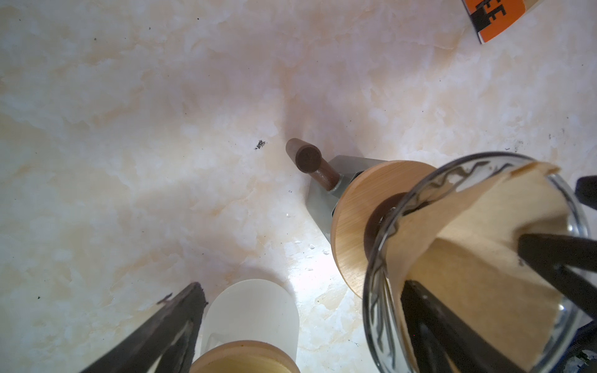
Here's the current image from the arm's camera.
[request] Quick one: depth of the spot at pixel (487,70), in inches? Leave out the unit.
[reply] 10.2
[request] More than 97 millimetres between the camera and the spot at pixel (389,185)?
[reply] yes
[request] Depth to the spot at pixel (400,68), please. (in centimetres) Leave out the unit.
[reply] 24.4
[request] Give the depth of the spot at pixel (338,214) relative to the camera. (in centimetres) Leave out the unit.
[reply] 14.0
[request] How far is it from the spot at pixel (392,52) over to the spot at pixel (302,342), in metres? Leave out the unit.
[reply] 0.343
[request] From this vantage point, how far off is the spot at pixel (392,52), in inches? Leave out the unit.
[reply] 9.5
